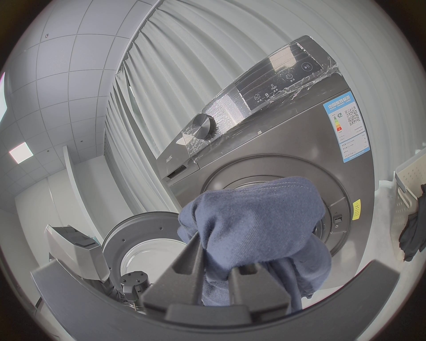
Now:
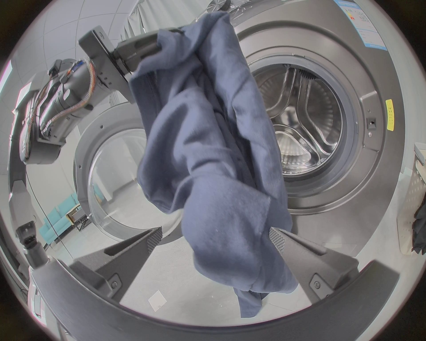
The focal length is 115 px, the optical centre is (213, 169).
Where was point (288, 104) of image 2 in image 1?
hidden
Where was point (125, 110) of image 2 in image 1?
[143, 225]
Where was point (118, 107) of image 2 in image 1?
[133, 224]
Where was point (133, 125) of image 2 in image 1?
[150, 237]
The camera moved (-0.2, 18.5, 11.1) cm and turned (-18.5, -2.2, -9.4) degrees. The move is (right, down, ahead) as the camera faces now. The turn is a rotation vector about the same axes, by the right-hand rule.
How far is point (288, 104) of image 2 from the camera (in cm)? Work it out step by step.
Match in image 1: hidden, so can't triangulate
Estimated depth: about 37.6 cm
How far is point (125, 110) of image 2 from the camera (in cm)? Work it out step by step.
Match in image 1: (143, 225)
Lens distortion: too large to triangulate
Estimated depth: about 23.0 cm
